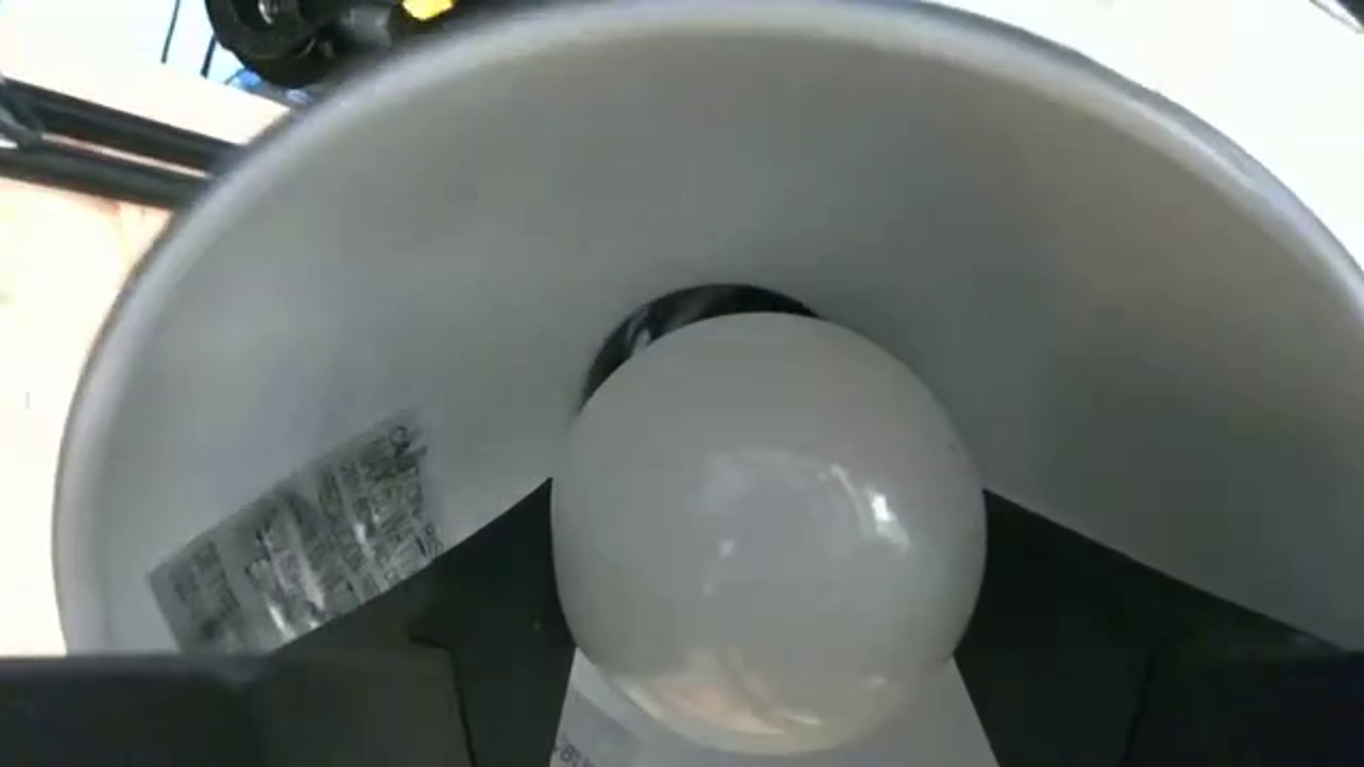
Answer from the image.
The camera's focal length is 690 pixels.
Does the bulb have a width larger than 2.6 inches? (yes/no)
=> No
